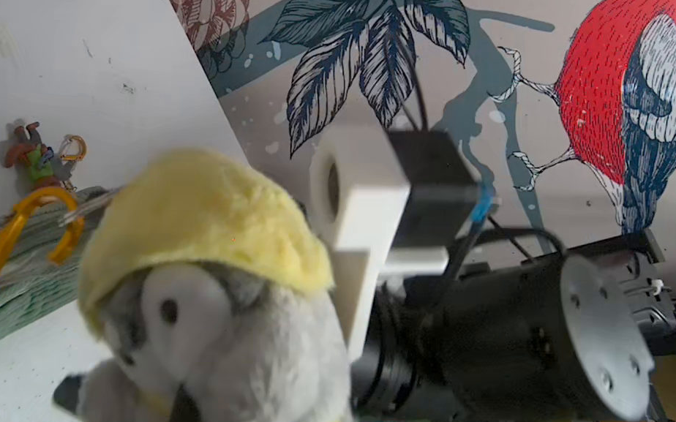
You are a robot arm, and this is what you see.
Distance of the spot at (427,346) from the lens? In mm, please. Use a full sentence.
The camera is separated from the spot at (427,346) by 259mm.

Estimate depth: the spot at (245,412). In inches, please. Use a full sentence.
Measured from the camera, the spot at (245,412) is 3.6in away.

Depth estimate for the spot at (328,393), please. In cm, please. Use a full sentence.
The distance from the camera to the spot at (328,393) is 10.0cm.

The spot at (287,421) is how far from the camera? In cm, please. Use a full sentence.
Along the camera's viewing axis, the spot at (287,421) is 9.3cm out.

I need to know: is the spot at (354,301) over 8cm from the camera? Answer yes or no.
yes

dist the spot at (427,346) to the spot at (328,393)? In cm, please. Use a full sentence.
The 3D distance between the spot at (427,346) and the spot at (328,393) comes to 16.6cm.

